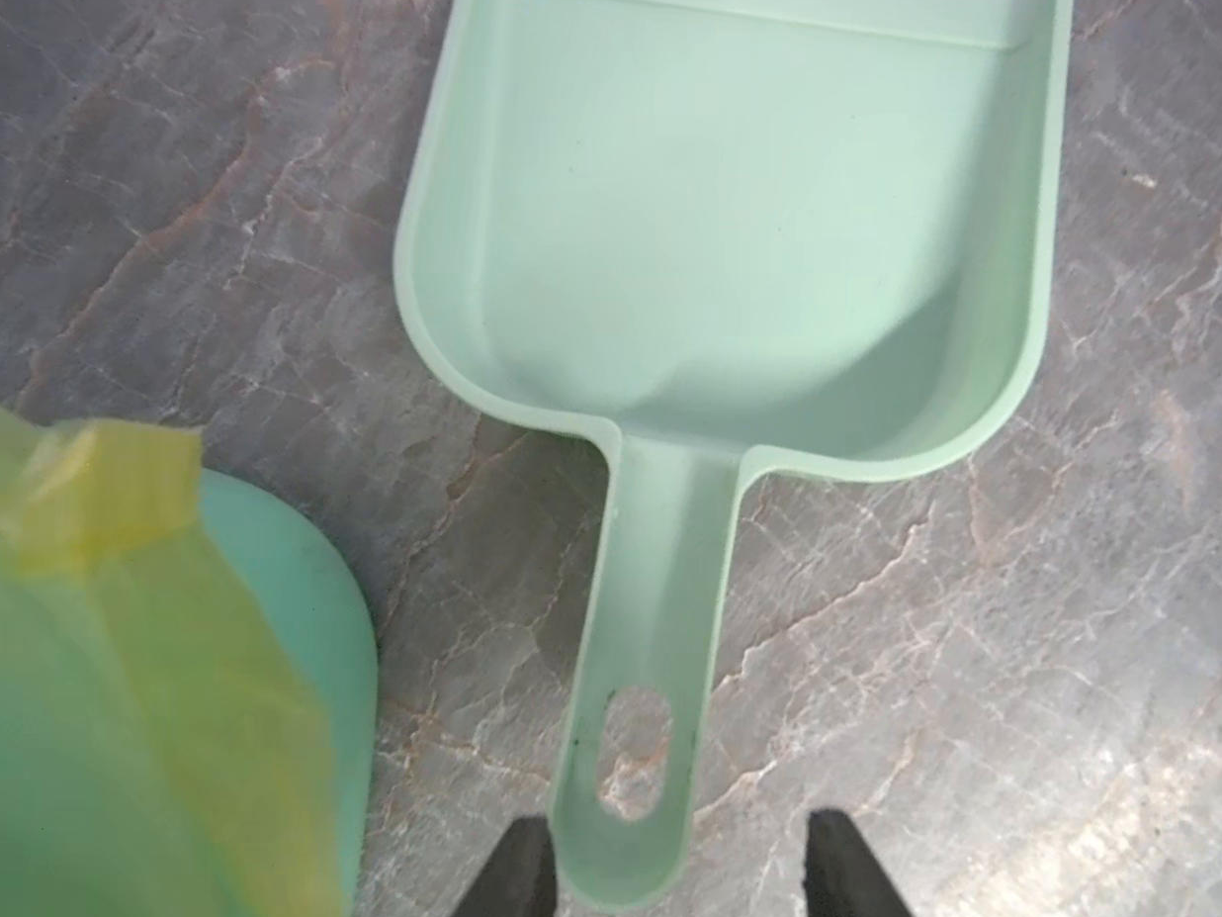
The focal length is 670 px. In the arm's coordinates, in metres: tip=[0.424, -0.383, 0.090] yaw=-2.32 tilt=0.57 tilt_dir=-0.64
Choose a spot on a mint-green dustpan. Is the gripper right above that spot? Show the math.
Mint-green dustpan: at (733, 201)
Where the gripper would land: (672, 790)
Offset right in the image ≈ 0.015 m
Offset up in the image ≈ 0.123 m
Image right, in the arm's axes = (cos(yaw), sin(yaw)) = (cos(-2.32), sin(-2.32)) = (-0.681, -0.732)
Image up, in the arm's axes = (-sin(yaw), cos(yaw)) = (0.732, -0.681)
Move = offset right × image right + offset up × image up = 0.015 × (-0.681, -0.732) + 0.123 × (0.732, -0.681) = (0.080, -0.095) m
Goal = tip + move = (0.424, -0.383) + (0.080, -0.095) = (0.504, -0.478) m
Distance to move = √(0.080² + (-0.095)²) = 0.124 m
Lined up (within 0.02 m)? 0.124 ≥ 0.02, so no
